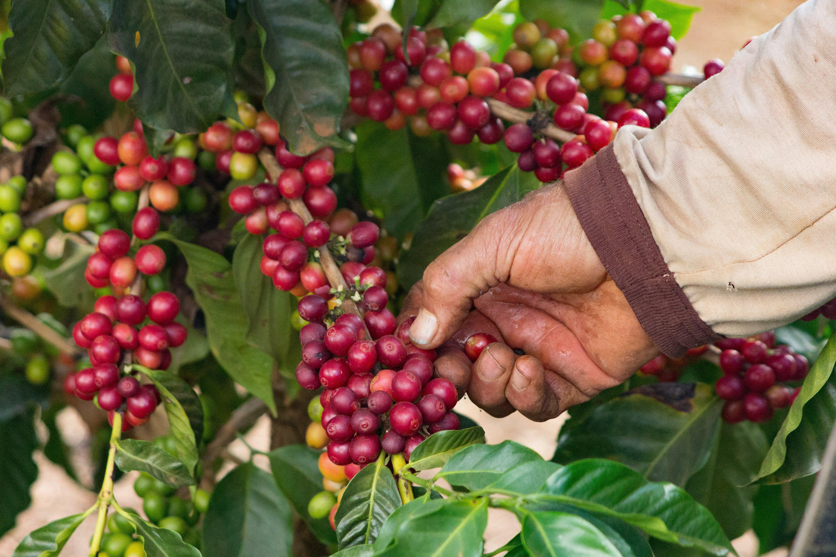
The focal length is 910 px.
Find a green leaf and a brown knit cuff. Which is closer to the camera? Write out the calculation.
Green leaf: at (225, 319), depth ≈ 50.1 cm
Brown knit cuff: at (633, 255), depth ≈ 41.8 cm
Depths: 41.8 < 50.1
Closer to the camera: brown knit cuff
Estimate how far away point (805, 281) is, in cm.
39.7
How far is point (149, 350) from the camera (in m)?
0.455
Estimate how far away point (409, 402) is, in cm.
37.5
